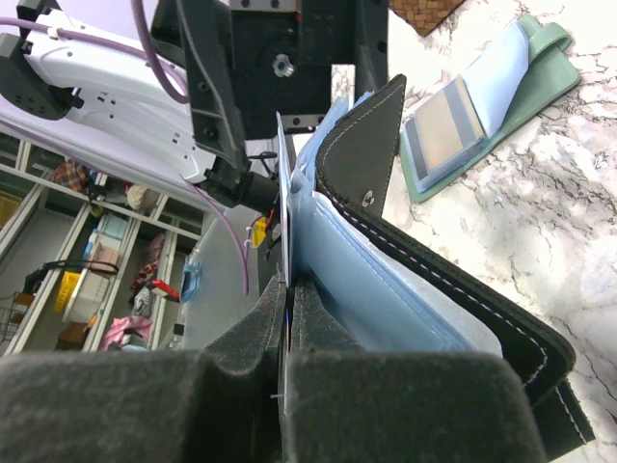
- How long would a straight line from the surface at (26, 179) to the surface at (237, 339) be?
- ~3073 millimetres
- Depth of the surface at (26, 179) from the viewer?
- ~2485 millimetres
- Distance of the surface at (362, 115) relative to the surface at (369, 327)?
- ~75 millimetres
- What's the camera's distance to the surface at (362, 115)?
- ~133 millimetres
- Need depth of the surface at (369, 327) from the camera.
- ~97 millimetres
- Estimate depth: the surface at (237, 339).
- ~86 millimetres
